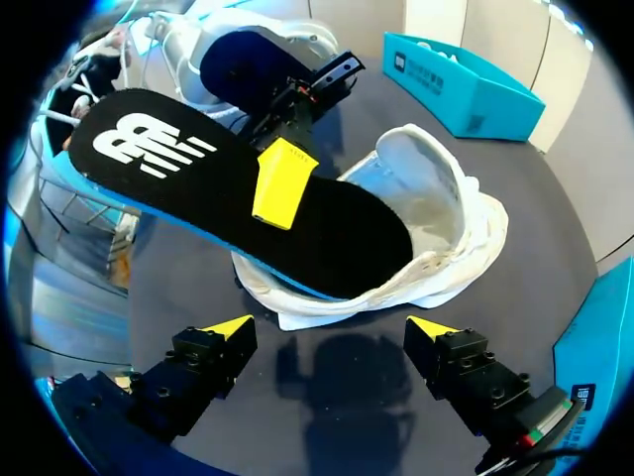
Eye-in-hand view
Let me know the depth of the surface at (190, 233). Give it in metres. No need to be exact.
0.26 m.

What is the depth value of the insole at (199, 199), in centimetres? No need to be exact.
7 cm.

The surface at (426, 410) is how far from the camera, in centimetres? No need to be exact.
15 cm.

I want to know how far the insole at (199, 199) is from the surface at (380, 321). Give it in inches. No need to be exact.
8 in.

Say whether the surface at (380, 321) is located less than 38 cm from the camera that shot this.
Yes.

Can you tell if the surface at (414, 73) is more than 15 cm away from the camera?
Yes.

